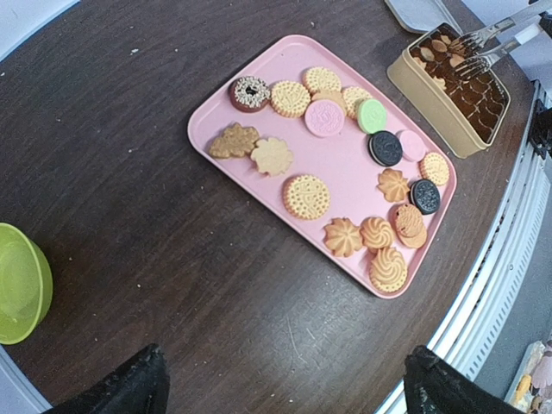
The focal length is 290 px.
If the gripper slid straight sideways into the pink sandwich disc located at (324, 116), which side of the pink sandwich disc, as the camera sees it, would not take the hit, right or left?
right
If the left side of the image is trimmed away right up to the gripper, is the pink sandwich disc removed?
no
